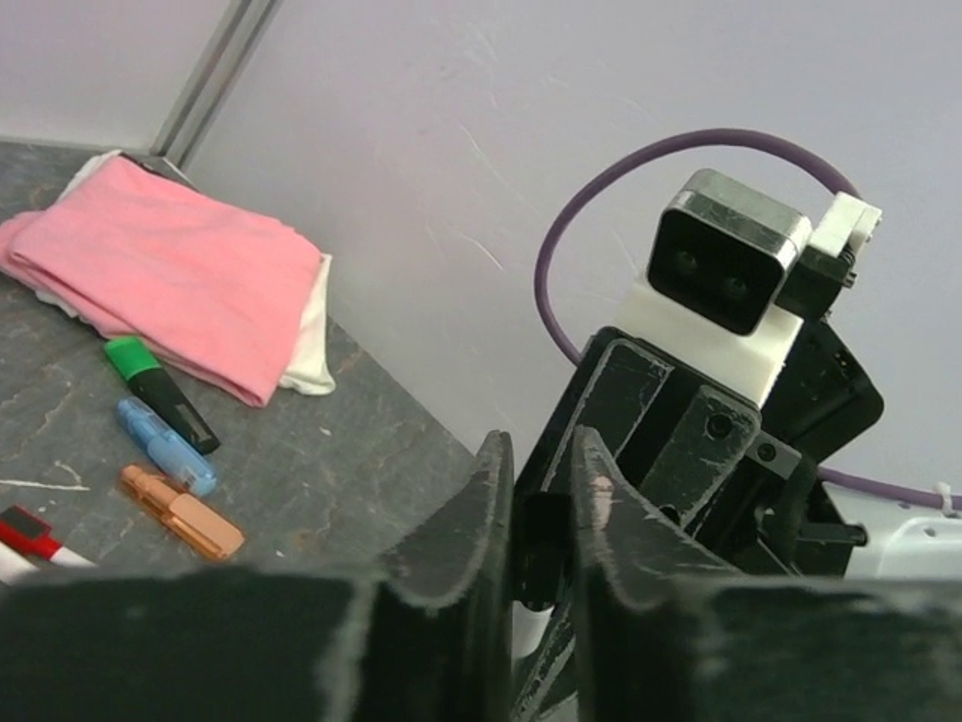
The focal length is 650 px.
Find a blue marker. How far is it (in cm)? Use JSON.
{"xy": [166, 447], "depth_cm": 42.2}
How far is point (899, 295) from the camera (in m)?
0.601
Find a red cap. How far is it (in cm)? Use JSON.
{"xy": [23, 528], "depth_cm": 33.5}
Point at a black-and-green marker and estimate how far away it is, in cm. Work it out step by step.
Location: (157, 390)
Edges: (116, 339), (203, 454)
Span in pixels = sqrt((203 - 116)^2 + (454 - 339)^2) = 144 px
True span: about 10.7 cm
Depth = focal length * true span / span in pixels = 650 * 10.7 / 144 = 48.3 cm
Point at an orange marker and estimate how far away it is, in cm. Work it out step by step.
Location: (182, 513)
Edges: (122, 469), (234, 552)
Span in pixels = sqrt((234 - 122)^2 + (552 - 469)^2) = 139 px
True span: about 8.5 cm
Depth = focal length * true span / span in pixels = 650 * 8.5 / 139 = 39.7 cm
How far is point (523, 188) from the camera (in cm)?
67.0
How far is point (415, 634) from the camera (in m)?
0.044
